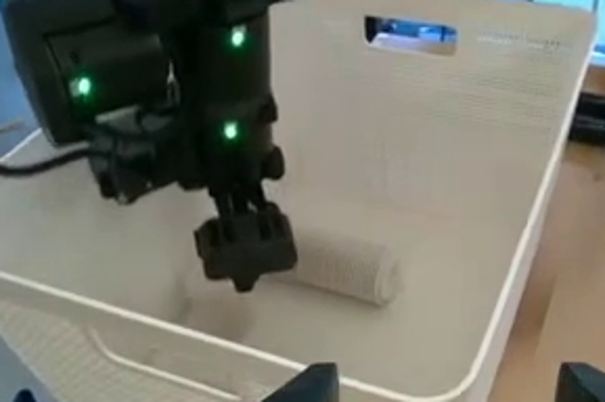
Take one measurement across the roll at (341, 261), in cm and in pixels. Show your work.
Real size ≈ 5.0 cm
Endpoints: (333, 294), (348, 237)
Apparent size = √((348 - 333)² + (294 - 237)²) = 59 px
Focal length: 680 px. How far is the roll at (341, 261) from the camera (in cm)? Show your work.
Depth = focal length × real size / apparent size = 680 × 5.0 / 59 = 57.6 cm
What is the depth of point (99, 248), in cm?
46.5
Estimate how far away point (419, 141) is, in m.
0.613
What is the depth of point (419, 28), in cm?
54.7
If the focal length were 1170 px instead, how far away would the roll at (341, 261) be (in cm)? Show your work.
Depth = focal length × real size / apparent size = 1170 × 5.0 / 59 = 99.2 cm
